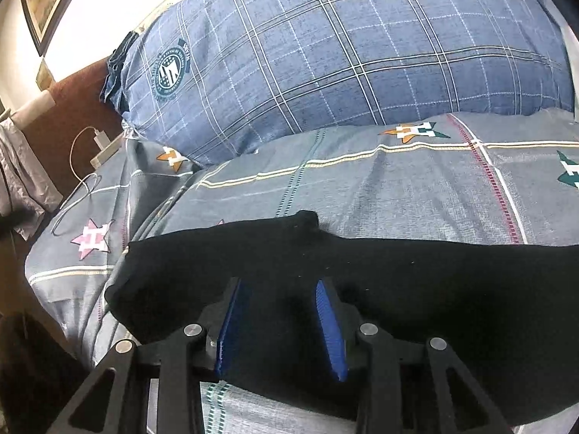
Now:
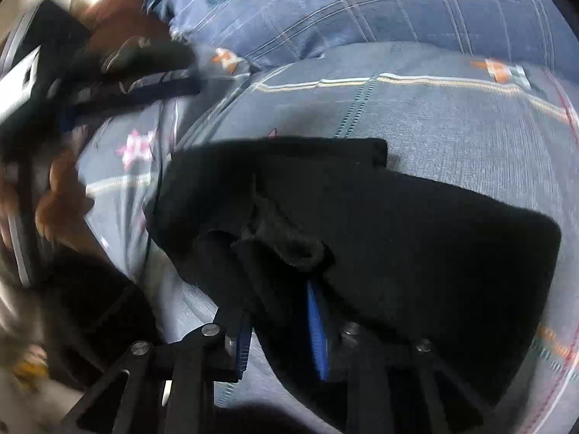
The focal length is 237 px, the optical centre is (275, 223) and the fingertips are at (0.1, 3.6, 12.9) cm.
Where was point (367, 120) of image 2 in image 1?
[299, 201]
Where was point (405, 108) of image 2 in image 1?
[330, 185]
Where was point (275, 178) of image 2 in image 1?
[229, 255]
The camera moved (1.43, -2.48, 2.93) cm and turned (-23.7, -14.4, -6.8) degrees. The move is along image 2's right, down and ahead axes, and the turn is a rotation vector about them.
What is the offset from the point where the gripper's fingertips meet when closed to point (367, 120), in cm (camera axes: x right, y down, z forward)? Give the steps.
In image 1: (299, 201)
Lens distortion: too large to triangulate
Depth by eye ≈ 18.0 cm
Right of the camera ≈ 8.0 cm
Down from the camera ≈ -8.9 cm
Offset = (right, down, depth) - fingertips = (8.0, -8.9, 18.0) - (0.1, 3.6, 12.9) = (7.9, -12.5, 5.1) cm
Would closing now pinch that exact spot? no
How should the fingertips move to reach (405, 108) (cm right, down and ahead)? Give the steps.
In image 1: (330, 185)
Lens distortion: too large to triangulate
Depth by eye ≈ 16.5 cm
Right of the camera ≈ 11.3 cm
Down from the camera ≈ -10.0 cm
Offset = (right, down, depth) - fingertips = (11.3, -10.0, 16.5) - (0.1, 3.6, 12.9) = (11.2, -13.6, 3.6) cm
Would closing now pinch that exact spot? no
